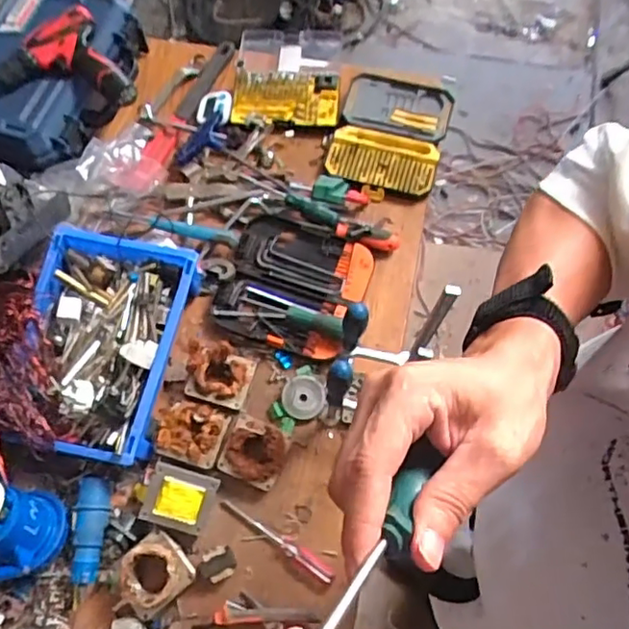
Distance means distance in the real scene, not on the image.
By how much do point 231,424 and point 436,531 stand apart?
641 millimetres

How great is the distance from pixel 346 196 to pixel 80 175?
448 millimetres

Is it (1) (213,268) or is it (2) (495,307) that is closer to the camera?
(2) (495,307)

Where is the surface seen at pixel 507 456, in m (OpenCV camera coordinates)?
(0.080, 0.059, 0.251)

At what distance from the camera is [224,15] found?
7.534 feet

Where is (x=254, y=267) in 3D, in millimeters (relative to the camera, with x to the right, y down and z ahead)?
(-97, -75, 973)

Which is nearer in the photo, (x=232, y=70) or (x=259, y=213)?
(x=259, y=213)

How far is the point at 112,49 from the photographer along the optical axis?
1111mm

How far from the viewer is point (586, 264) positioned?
15.06 inches

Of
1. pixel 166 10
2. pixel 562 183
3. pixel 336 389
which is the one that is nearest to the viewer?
pixel 562 183

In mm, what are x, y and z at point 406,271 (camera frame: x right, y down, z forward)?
(154, -72, 1012)

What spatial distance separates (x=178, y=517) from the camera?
2.542 feet

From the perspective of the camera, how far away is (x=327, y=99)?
111.9 centimetres

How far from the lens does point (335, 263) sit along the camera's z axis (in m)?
0.970

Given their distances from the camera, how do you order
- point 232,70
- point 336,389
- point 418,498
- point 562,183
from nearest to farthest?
point 418,498, point 562,183, point 336,389, point 232,70

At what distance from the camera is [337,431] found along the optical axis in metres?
0.885

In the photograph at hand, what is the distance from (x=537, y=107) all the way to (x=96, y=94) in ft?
5.865

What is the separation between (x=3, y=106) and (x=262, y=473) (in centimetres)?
73.3

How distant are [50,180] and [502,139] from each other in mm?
1669

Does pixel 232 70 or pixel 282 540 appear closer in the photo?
pixel 282 540

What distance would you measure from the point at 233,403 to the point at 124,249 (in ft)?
0.929

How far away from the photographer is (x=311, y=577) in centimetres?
80.4

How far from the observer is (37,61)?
3.338 feet
